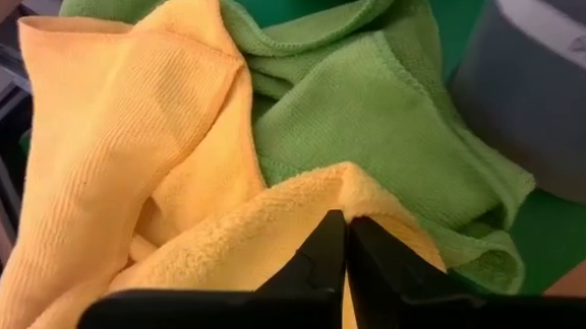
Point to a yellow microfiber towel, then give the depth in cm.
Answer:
(129, 157), 16.1 cm

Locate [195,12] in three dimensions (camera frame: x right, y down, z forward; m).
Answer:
(-0.052, -0.081, 0.178)

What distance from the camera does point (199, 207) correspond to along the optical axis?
16.4 centimetres

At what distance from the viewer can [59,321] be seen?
0.486ft

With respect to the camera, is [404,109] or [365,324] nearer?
[365,324]

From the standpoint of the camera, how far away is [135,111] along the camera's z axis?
16.3 cm

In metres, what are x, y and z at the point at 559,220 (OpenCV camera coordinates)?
(0.123, 0.026, 0.146)

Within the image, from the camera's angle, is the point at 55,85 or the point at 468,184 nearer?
the point at 468,184

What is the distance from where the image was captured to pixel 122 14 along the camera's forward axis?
212mm

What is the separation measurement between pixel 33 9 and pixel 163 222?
23.3cm

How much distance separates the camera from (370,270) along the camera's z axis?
0.072 metres

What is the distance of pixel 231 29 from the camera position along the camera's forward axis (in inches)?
7.10

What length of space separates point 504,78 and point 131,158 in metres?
0.160

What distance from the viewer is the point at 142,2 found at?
212mm

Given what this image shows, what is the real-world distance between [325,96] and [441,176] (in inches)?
2.47

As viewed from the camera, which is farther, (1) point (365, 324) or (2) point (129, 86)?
(2) point (129, 86)

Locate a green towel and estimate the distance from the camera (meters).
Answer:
(372, 116), 0.146 meters

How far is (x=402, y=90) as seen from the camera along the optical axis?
139 mm

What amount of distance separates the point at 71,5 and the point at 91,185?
12.6 centimetres
